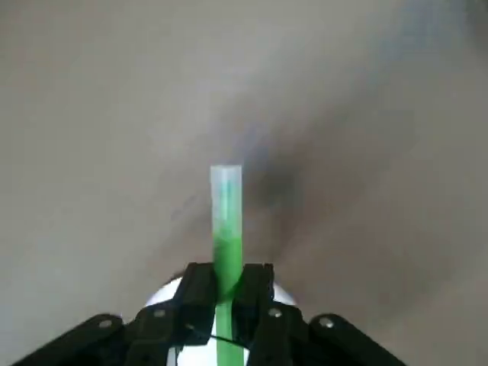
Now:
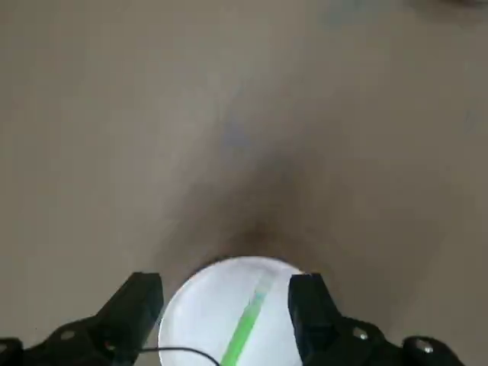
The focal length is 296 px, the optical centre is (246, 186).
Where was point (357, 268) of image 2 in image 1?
[344, 305]
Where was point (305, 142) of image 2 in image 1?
[322, 173]
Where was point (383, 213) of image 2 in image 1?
[385, 259]
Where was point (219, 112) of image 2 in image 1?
[240, 124]
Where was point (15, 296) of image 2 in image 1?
[18, 256]
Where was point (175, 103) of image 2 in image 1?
[197, 105]
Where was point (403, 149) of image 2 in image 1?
[425, 202]
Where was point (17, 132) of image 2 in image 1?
[37, 104]
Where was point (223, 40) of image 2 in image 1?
[260, 48]
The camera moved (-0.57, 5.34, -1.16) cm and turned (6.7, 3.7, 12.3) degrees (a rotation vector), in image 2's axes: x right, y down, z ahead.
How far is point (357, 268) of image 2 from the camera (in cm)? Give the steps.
In image 1: (344, 305)
Lens distortion: small
Without the rotation = (344, 305) rotated by (-6.7, -3.7, -12.3) degrees = (355, 321)
Parallax in y = 321 - 268 = 53 px
Pixels from centre = 321 - 186 = 135 px
Depth = (focal length * move down - pixels from centre * move ahead) / parallax = (296 * 5.34 - 135 * (-1.16)) / 53 = (1580.64 - (-156.6)) / 53 = 1737.24 / 53 = 32.8 cm
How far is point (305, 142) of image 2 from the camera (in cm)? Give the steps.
In image 1: (322, 173)
Lens distortion: small
Without the rotation = (322, 173) rotated by (-6.7, -3.7, -12.3) degrees = (301, 194)
Parallax in y = 194 - 142 = 52 px
Pixels from centre = 194 - 186 = 8 px
Depth = (focal length * move down - pixels from centre * move ahead) / parallax = (296 * 5.34 - 8 * (-1.16)) / 52 = (1580.64 - (-9.28)) / 52 = 1589.92 / 52 = 30.6 cm
